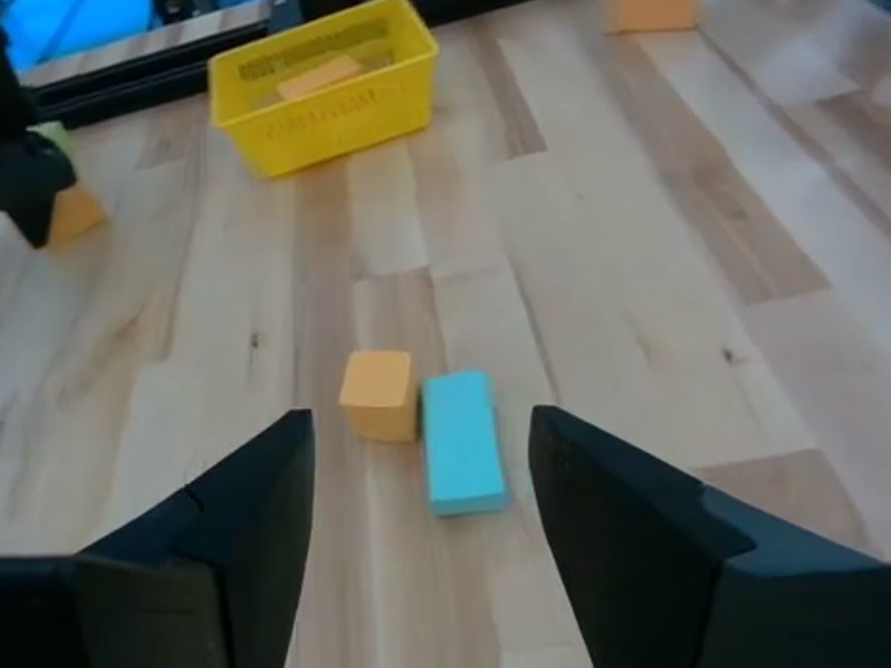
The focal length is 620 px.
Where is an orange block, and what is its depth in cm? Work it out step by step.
Position in the image: (646, 12)
Edge pixels: (607, 4), (699, 4)
Size in the image = 699 - 607 = 92 px
Actual size ≈ 6.1 cm
Distance from the camera = focal length · actual size / size in the image = 620 · 6.1 / 92 = 41.1 cm
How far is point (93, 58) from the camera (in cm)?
69.7
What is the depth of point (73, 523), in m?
0.297
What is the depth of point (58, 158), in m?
0.357
